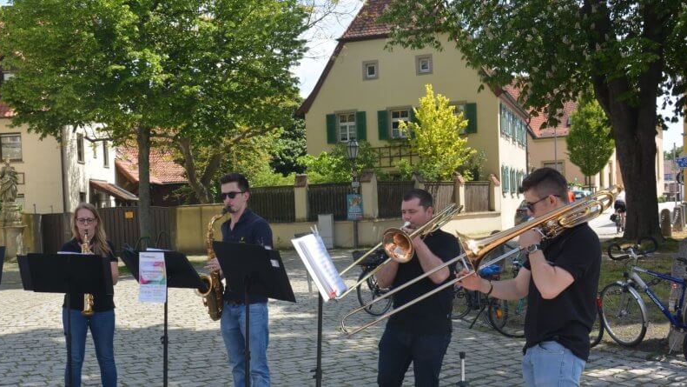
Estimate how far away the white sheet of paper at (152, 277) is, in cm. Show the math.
Endpoints: (152, 251), (152, 303)
Physical size ≈ 37.8 cm
Size in pixels = 303 − 251 = 52 px
Focal length ≈ 740 px
Distance = focal length × physical size ÷ size in pixels = 740 × 37.8 ÷ 52 = 537.9 cm
